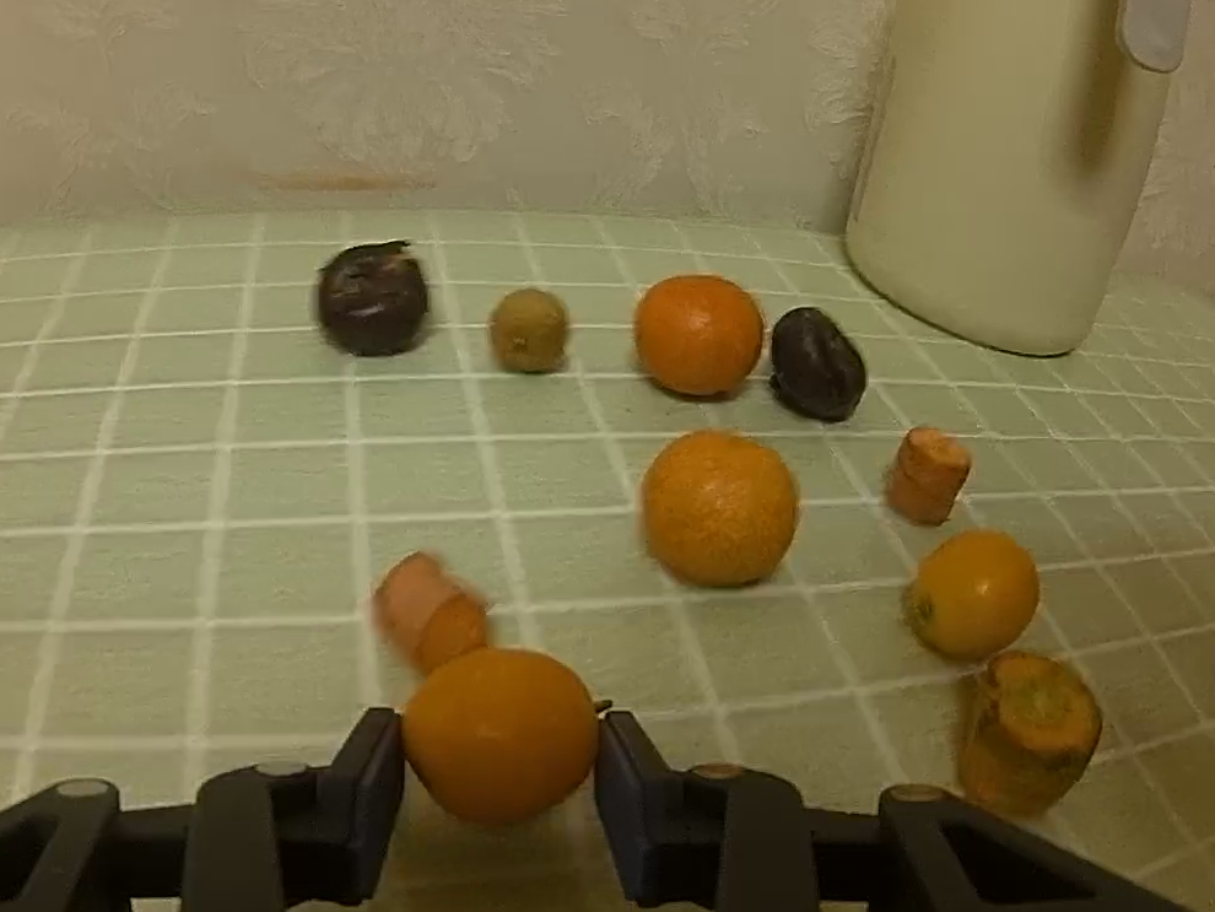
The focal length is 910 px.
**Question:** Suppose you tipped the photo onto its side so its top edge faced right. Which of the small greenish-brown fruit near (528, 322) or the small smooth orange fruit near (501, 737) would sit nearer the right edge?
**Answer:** The small greenish-brown fruit

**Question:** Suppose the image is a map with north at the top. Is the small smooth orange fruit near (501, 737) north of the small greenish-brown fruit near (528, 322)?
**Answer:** No

